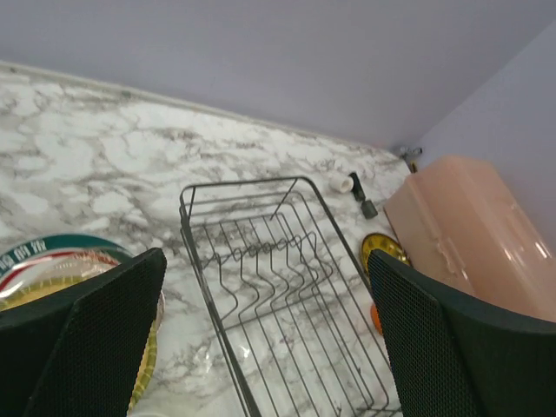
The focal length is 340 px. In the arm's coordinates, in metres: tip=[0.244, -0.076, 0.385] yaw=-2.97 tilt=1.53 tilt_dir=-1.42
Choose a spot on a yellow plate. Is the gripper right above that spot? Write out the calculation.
Yellow plate: at (45, 287)
Spot straight below the gripper: (133, 392)
Error right in the image ≈ -0.127 m
Error up in the image ≈ 0.090 m
Image right, in the arm's axes = (cos(yaw), sin(yaw)) = (cos(-2.97), sin(-2.97)) = (-0.985, -0.171)
Image up, in the arm's axes = (-sin(yaw), cos(yaw)) = (0.171, -0.985)
Move = error right × image right + error up × image up = -0.127 × (-0.985, -0.171) + 0.090 × (0.171, -0.985) = (0.140, -0.067) m
Target = tip + move = (0.244, -0.076) + (0.140, -0.067) = (0.384, -0.143) m
Length of the move = √(0.140² + (-0.067)²) = 0.155 m
Lined up (within 0.02 m)? 0.155 ≥ 0.02, so no
